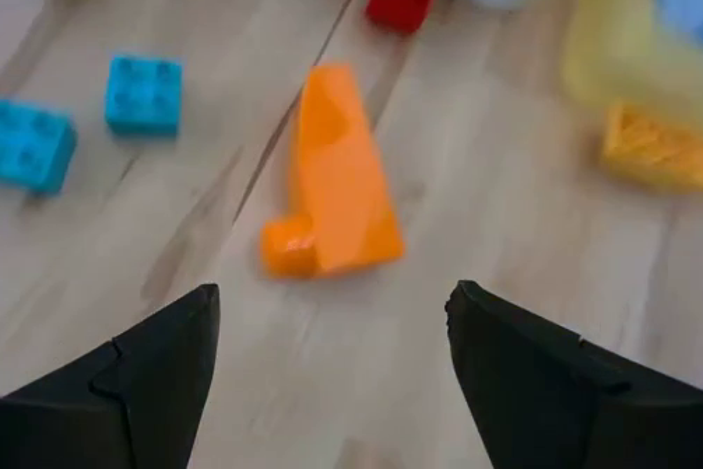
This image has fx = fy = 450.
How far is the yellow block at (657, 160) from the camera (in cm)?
25.4
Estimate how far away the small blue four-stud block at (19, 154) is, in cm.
19.4
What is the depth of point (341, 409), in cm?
20.4
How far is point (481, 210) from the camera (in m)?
0.244
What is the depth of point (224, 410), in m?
0.194
